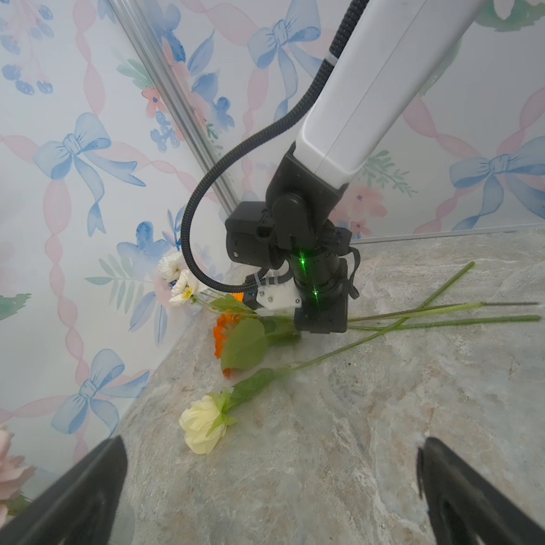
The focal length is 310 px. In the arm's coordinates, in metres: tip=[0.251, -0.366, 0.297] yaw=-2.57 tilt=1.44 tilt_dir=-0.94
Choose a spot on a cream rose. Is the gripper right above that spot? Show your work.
Cream rose: at (204, 425)
Going straight down, the gripper lands: below the image
Error right in the image ≈ -0.219 m
Error up in the image ≈ 0.201 m
Image right, in the arm's axes = (cos(yaw), sin(yaw)) = (cos(-2.57), sin(-2.57)) = (-0.841, -0.541)
Image up, in the arm's axes = (-sin(yaw), cos(yaw)) = (0.541, -0.841)
Move = error right × image right + error up × image up = -0.219 × (-0.841, -0.541) + 0.201 × (0.541, -0.841) = (0.293, -0.051) m
Target = tip + move = (0.251, -0.366) + (0.293, -0.051) = (0.544, -0.417) m
Length of the move = √(0.293² + (-0.051)²) = 0.297 m
Lined up (within 0.02 m)? 0.297 ≥ 0.02, so no
